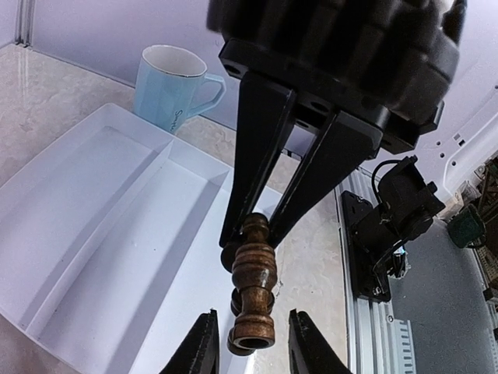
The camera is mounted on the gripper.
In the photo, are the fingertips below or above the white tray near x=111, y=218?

Below

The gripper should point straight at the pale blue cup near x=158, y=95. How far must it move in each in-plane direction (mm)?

Left 105 mm and up 53 mm

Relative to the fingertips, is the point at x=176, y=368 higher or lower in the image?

Lower

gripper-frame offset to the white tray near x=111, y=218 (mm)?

Left 136 mm, down 48 mm and forward 146 mm

